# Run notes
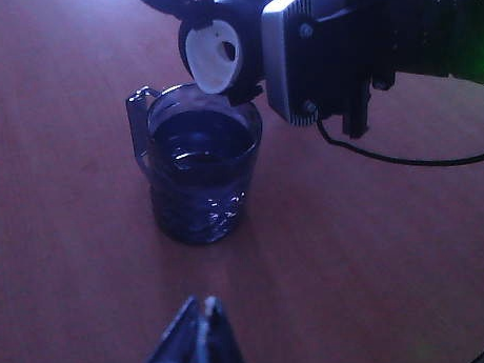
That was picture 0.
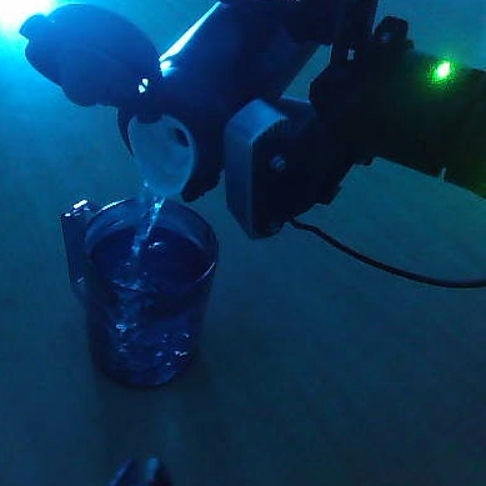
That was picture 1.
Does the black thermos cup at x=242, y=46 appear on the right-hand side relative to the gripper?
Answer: Yes.
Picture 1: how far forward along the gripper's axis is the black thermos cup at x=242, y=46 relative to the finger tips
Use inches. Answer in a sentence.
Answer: The black thermos cup at x=242, y=46 lies ahead of the gripper tips, along the gripper axis, by 9 in.
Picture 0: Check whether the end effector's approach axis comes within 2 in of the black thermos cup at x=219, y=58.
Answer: Yes.
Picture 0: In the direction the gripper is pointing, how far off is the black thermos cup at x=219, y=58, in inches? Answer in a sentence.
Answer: For the fingertips to be even with the black thermos cup at x=219, y=58, the arm must advance 8 in.
